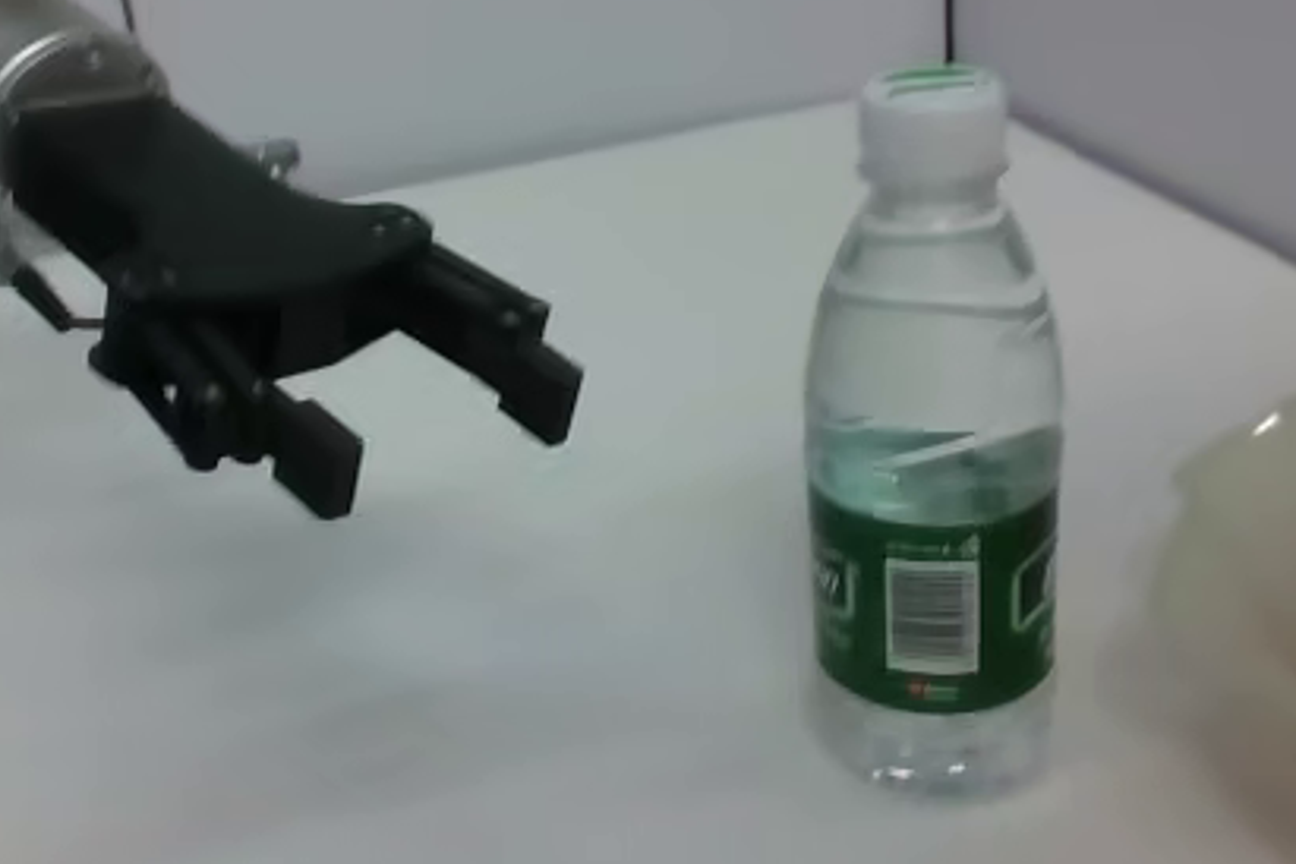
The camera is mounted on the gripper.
Would the bottle at (x=934, y=389) make it through a 9.7 centimeters-wide passage? Return a boolean. Answer: true
